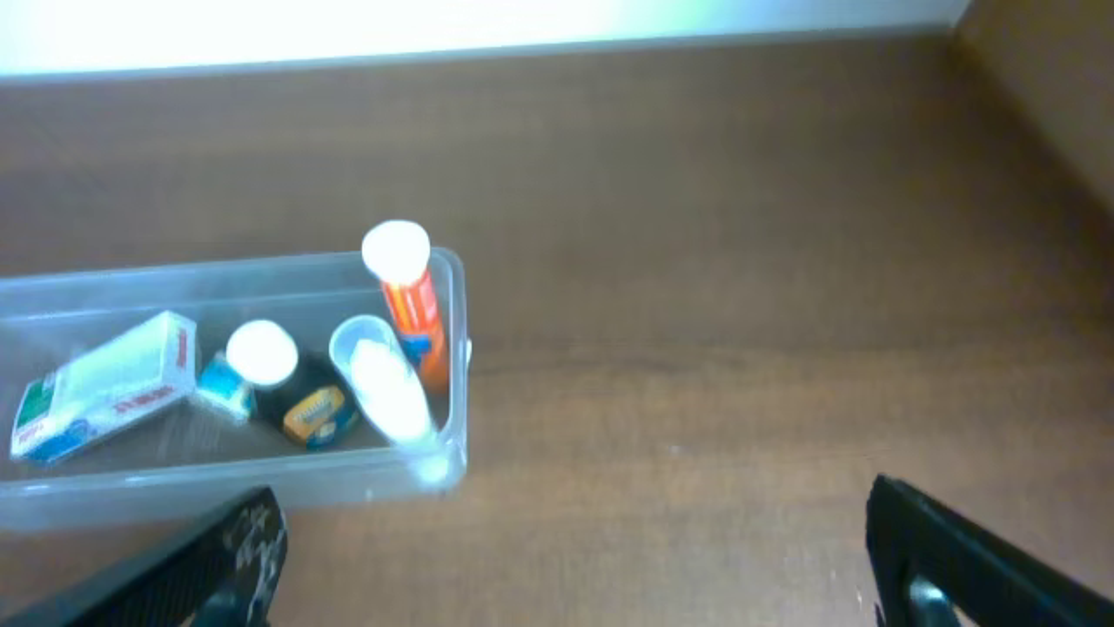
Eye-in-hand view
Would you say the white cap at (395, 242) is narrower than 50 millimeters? yes
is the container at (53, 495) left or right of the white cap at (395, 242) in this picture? left
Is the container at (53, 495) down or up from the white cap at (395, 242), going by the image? down
